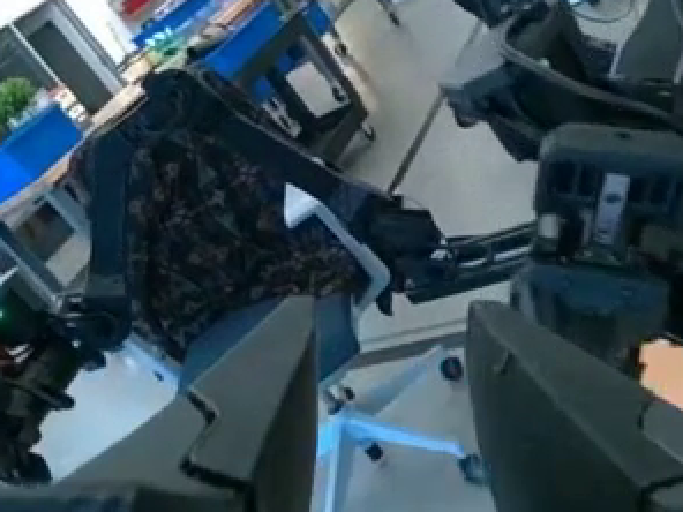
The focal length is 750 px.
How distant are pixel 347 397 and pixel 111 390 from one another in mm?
1592

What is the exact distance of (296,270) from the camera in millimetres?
1913

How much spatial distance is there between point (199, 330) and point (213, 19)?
8.908 feet

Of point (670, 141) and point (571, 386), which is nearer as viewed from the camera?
point (571, 386)

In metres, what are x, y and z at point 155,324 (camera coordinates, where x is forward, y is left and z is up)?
(1.990, 0.492, -0.177)

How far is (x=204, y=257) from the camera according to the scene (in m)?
1.94

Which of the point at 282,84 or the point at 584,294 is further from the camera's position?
the point at 282,84

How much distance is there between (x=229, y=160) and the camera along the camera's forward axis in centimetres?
185.3

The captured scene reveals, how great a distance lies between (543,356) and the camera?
0.282 ft

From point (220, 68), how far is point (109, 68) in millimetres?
2044

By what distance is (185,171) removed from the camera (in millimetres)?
1854

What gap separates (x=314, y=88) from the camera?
4.21 meters

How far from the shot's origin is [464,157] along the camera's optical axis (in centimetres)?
331.1

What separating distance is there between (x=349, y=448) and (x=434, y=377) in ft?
1.12

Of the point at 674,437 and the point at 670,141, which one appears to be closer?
the point at 674,437

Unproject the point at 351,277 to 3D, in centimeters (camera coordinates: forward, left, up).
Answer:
(176.4, -2.3, -4.8)

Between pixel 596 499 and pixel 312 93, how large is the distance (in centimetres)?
423.6

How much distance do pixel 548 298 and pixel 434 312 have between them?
2.12 meters

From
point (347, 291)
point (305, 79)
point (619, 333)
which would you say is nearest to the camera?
point (619, 333)

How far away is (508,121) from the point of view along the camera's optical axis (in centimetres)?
38.7

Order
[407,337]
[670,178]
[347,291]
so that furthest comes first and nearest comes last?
[407,337], [347,291], [670,178]

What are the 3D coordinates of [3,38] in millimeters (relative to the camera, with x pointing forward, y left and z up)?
(4868, 2261, 1458)

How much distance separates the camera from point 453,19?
16.300 ft
